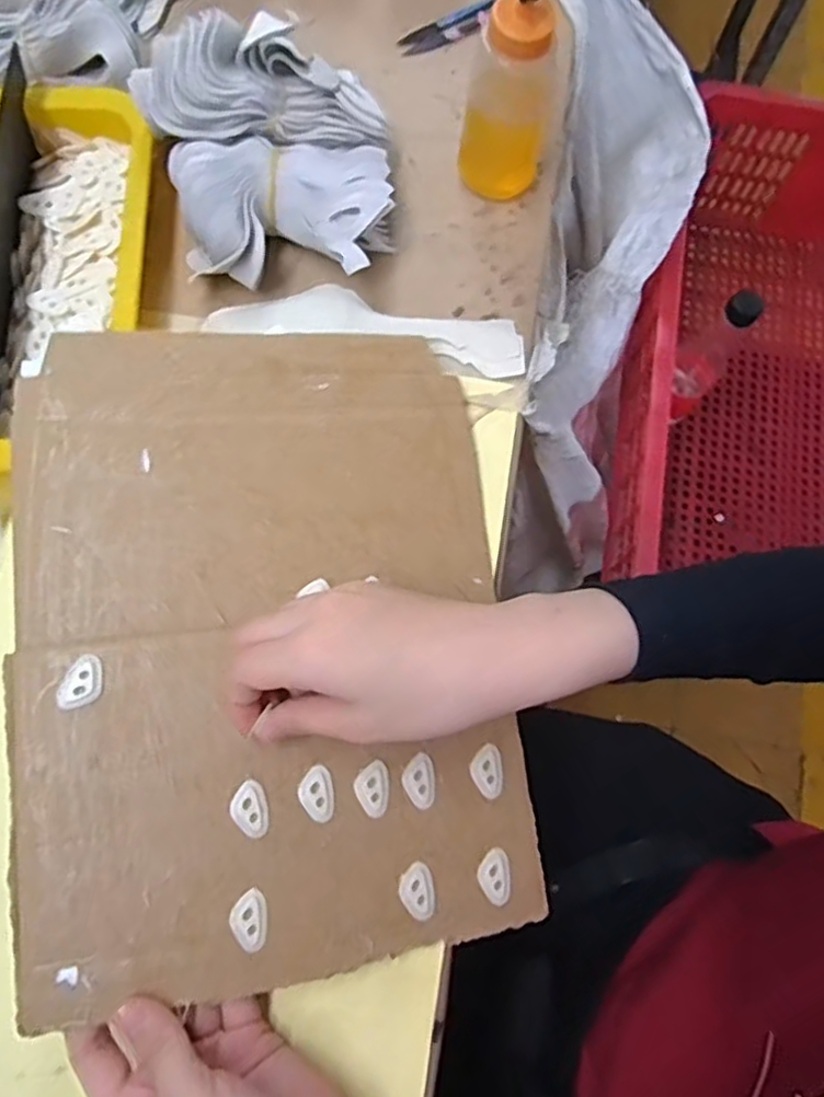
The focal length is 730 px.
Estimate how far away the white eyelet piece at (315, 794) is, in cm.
35.0
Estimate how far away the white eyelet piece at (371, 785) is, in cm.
35.7
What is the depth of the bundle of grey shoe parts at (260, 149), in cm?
43.5
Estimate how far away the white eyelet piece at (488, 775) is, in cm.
37.4
